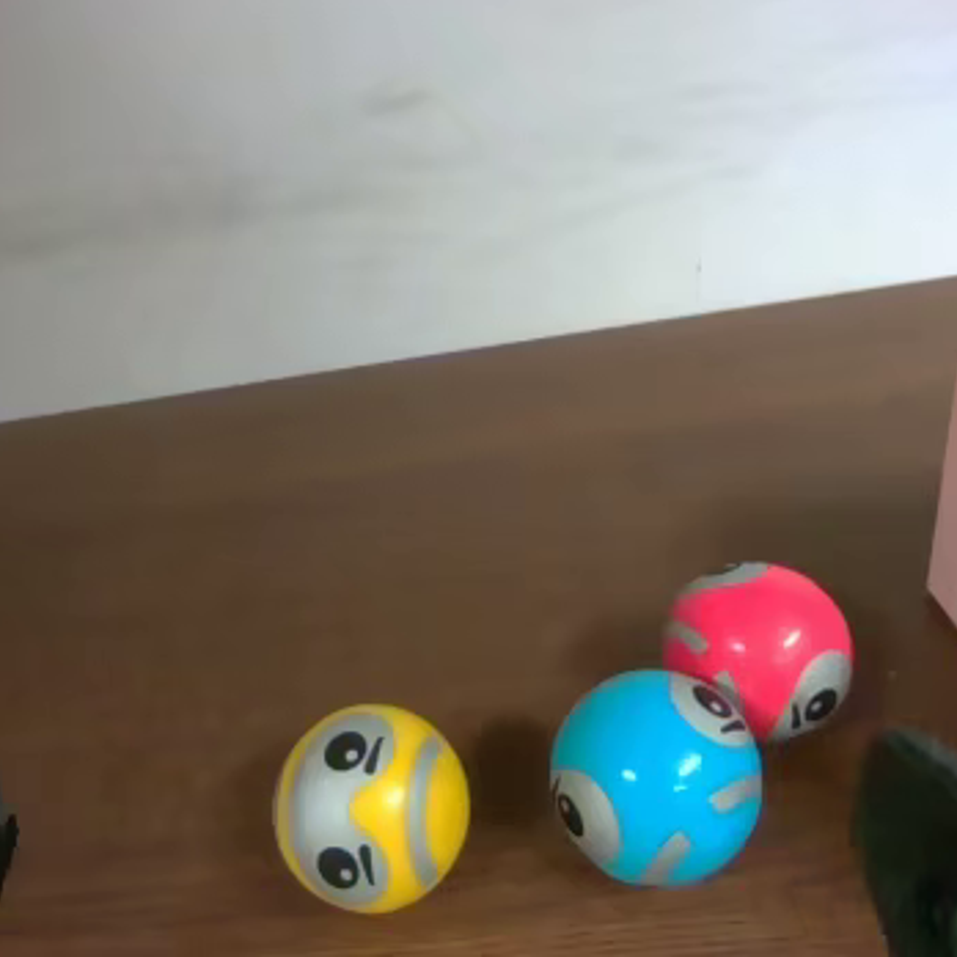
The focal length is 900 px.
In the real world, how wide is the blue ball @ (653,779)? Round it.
The width across the blue ball @ (653,779) works out to 6 centimeters.
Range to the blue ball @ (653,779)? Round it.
By my estimate, the blue ball @ (653,779) is 23 centimeters from the camera.
